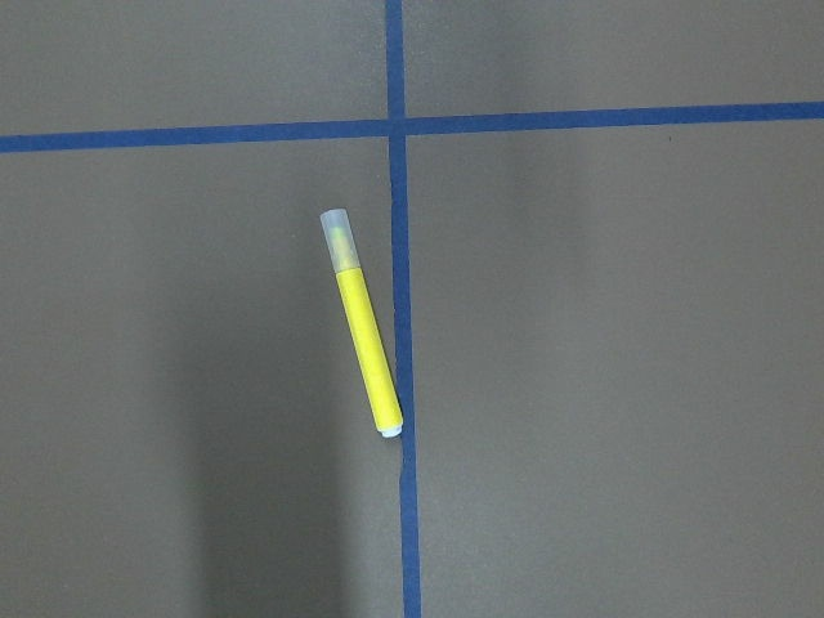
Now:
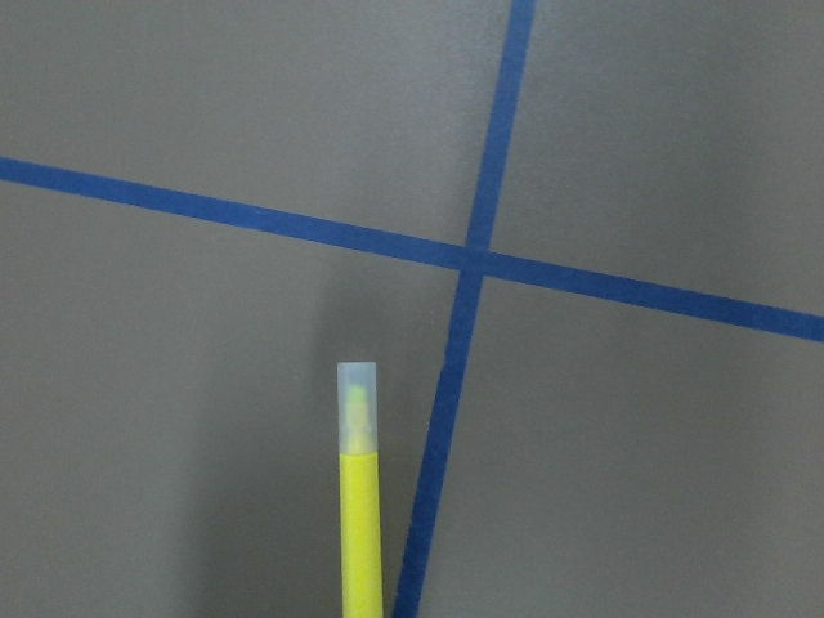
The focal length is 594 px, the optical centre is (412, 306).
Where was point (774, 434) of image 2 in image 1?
[619, 194]
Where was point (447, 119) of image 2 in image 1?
[355, 33]
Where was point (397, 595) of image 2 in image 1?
[397, 363]
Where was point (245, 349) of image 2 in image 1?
[253, 225]
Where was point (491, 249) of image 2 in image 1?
[406, 116]
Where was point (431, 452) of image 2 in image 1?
[398, 262]
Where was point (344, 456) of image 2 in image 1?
[339, 273]
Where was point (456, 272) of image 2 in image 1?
[386, 137]
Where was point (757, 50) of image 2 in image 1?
out of view
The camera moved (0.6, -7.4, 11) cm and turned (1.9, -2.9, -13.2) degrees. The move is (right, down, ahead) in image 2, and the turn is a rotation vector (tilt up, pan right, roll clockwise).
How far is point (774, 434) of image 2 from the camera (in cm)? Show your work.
Same point in image 1: (619, 194)
Lens distortion: small
Corrected for the turn = (619, 194) rotated by (-1.9, 2.9, 13.2) degrees = (670, 266)
Parallax in y = 266 − 434 = -168 px
Pixels from centre = 266 − 306 = -40 px
Depth = (focal length × move down − pixels from centre × move ahead) / parallax = (594 × (-7.4) − (-40) × 11) / (-168) = (-4395.6 − (-440)) / (-168) = -3955.6 / (-168) = 23.5 cm
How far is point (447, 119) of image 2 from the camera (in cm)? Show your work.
Same point in image 1: (355, 33)
Lens distortion: small
Corrected for the turn = (355, 33) rotated by (-1.9, 2.9, 13.2) degrees = (446, 54)
Parallax in y = 54 − 119 = -65 px
Pixels from centre = 54 − 306 = -252 px
Depth = (focal length × move down − pixels from centre × move ahead) / parallax = (594 × (-7.4) − (-252) × 11) / (-65) = (-4395.6 − (-2772)) / (-65) = -1623.6 / (-65) = 25.0 cm
